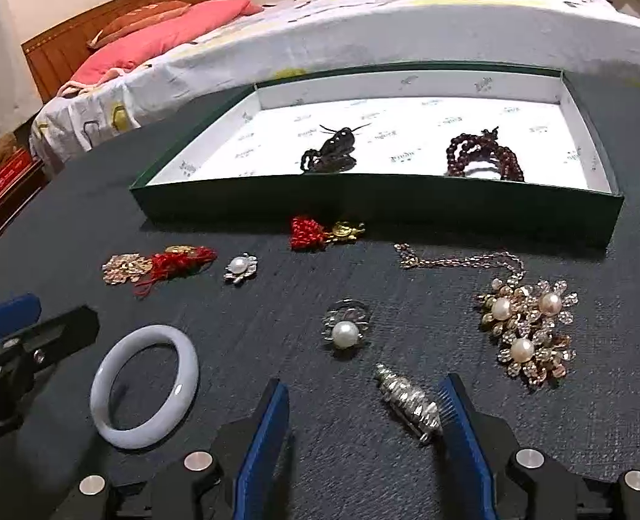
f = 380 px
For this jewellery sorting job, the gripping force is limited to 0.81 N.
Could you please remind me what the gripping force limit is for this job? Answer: 0.81 N
For the point at (x=165, y=273) and the silver rhinestone clasp located at (x=408, y=405), whose distance to the camera is larger? Answer: The point at (x=165, y=273), I'd say.
Are the camera and the green tray located at (x=371, y=201) separated by more than 9 centimeters? Answer: yes
Distance of the red knot charm located at (x=317, y=235) from the lens? [centimetres] Answer: Close to 20.5 centimeters.
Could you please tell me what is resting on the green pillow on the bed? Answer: The pillow is pinkish red, not green.
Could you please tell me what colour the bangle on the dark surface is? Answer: The bangle is white.
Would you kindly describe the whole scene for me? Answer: Several pieces of jewellery, including a bangle, pearl ornaments and red tasselled charms, are spread on a dark surface in front of a shallow open box holding two dark items. Black gripper fingers with blue pads reach in from the lower edge and the left side. A bed with patterned white bedding and pinkish red pillows is in the background.
Let me know the depth of the point at (x=217, y=284). [centimetres] Answer: 21.2 centimeters.
